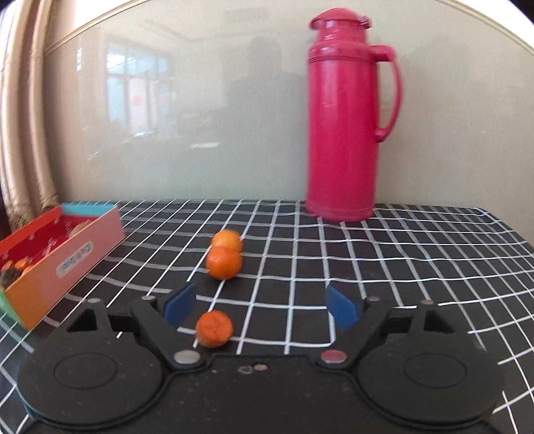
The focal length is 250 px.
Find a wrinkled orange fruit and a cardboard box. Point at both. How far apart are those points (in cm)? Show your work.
Wrinkled orange fruit: pixel (223, 261), depth ≈ 25.5 cm
Cardboard box: pixel (60, 255), depth ≈ 22.1 cm
Difference in the image plane ≈ 19.9 cm
Depth difference = 25.5 - 22.1 = 3.4 cm
Distance = sqrt(difference in the image plane^2 + depth difference^2) = sqrt(19.9^2 + 3.4^2) = 20.2 cm
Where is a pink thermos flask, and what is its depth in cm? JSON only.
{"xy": [345, 133], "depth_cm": 35.4}
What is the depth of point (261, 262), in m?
0.302
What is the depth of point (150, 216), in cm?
44.6
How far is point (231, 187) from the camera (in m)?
0.537
